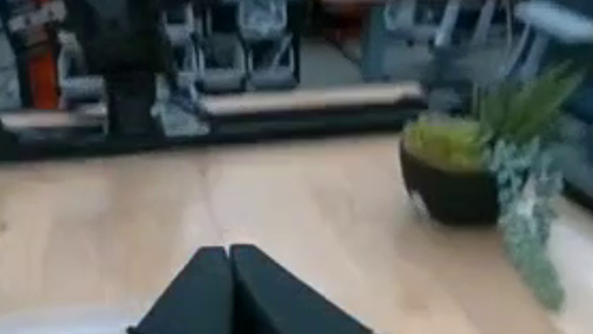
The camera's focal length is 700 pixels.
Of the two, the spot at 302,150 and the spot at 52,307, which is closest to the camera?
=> the spot at 52,307
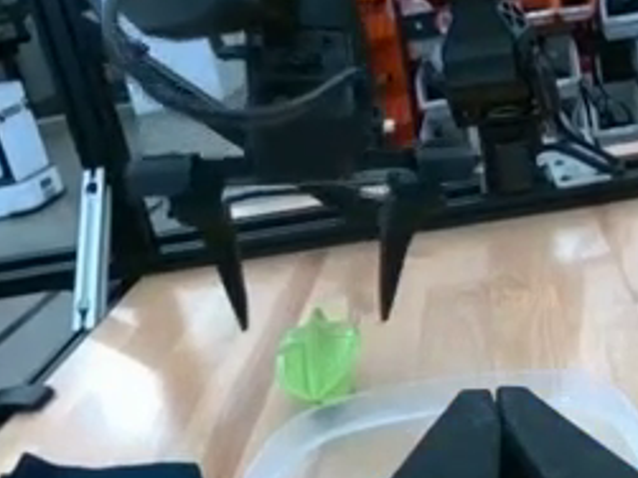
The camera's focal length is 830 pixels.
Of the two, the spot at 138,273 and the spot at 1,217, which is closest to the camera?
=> the spot at 138,273
